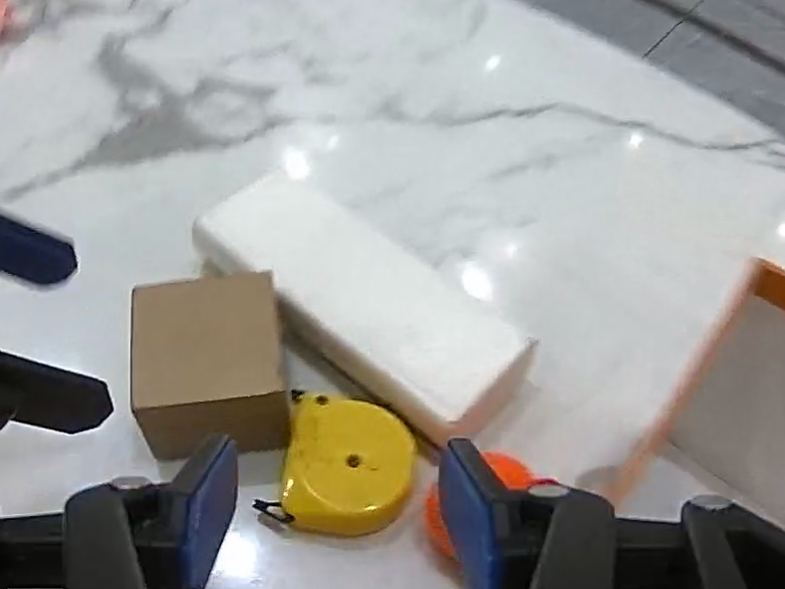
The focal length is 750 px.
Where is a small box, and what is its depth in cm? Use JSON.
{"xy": [204, 341], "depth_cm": 28.1}
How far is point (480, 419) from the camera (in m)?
0.300
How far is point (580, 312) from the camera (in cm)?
35.1
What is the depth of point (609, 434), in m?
0.309
